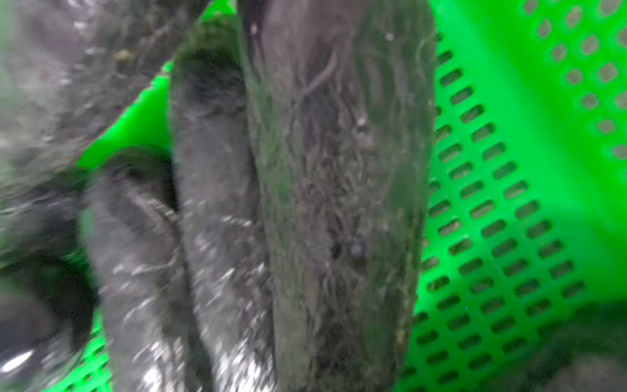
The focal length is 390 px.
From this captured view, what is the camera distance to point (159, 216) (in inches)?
4.73

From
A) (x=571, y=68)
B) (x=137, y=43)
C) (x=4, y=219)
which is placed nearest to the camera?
(x=137, y=43)

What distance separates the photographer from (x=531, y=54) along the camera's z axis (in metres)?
0.111

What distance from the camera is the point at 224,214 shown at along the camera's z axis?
0.107 meters

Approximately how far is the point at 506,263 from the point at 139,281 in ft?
0.368

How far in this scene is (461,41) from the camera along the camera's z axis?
0.404ft

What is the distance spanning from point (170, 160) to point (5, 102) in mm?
48

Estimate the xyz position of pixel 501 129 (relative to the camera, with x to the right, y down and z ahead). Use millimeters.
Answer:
(60, -20, 121)

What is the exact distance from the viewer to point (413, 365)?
0.436 feet

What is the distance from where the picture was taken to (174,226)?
12.0 centimetres

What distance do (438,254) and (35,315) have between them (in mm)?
126

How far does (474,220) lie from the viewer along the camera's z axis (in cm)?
12.5

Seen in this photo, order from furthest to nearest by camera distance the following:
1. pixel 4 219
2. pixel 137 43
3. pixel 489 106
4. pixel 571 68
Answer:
pixel 4 219 > pixel 489 106 > pixel 571 68 > pixel 137 43

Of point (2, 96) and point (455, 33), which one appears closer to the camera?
point (2, 96)

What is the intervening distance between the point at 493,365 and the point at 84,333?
134 millimetres

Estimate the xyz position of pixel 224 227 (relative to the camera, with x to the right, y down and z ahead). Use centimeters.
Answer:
(-2.4, 0.8, 10.7)

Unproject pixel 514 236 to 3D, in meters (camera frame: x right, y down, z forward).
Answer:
(0.064, 0.012, 0.121)

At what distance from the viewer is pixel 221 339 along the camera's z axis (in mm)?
108

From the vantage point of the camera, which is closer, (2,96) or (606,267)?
(2,96)

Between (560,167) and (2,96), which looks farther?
(560,167)

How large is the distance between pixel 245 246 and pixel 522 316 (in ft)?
0.290

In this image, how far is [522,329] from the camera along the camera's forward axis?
0.396 ft

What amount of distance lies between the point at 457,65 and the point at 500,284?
0.220 ft
